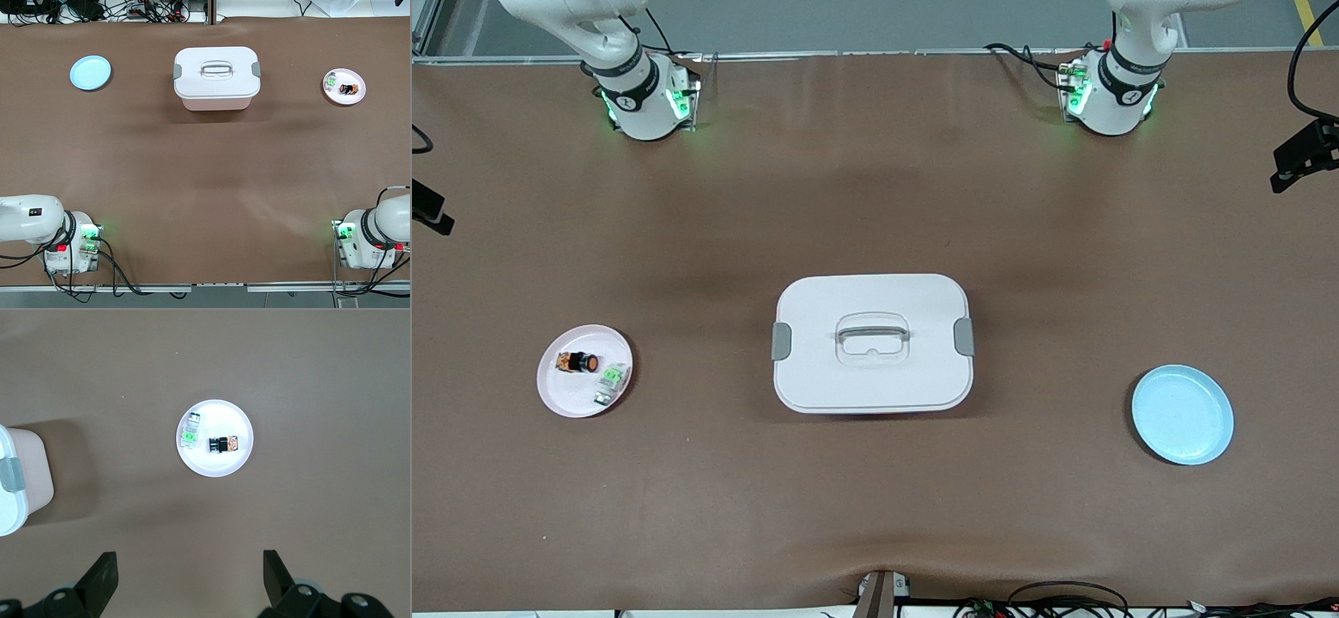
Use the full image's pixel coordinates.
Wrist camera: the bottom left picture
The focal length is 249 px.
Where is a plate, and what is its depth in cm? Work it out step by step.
Pixel: (218, 466)
Opposite edges: (175, 438), (253, 438)
Size in pixels = 253 - 175 = 78 px
True size ≈ 18.7 cm
Depth = focal length * true size / size in pixels = 249 * 18.7 / 78 = 59.7 cm
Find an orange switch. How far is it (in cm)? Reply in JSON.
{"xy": [224, 444], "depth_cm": 59.2}
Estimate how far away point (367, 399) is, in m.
0.59
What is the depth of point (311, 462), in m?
0.61
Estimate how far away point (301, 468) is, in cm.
61.7
